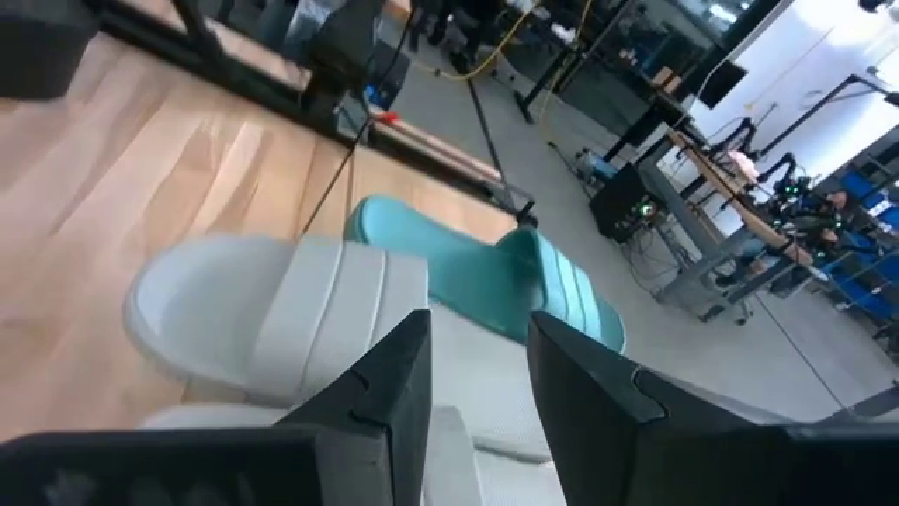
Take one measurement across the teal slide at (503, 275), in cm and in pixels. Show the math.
Actual span ≈ 23.0 cm
Opposite edges: (361, 201), (624, 338)
Span in pixels = √((624 - 361)² + (338 - 201)²) = 297 px
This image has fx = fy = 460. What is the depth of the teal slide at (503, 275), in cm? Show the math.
Distance = focal length × actual span / span in pixels = 460 × 23.0 / 297 = 35.6 cm
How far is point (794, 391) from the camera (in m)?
3.589
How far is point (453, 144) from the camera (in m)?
3.200
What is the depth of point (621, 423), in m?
0.064
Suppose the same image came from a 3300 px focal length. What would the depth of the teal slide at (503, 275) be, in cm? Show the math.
Distance = focal length × actual span / span in pixels = 3300 × 23.0 / 297 = 255.6 cm
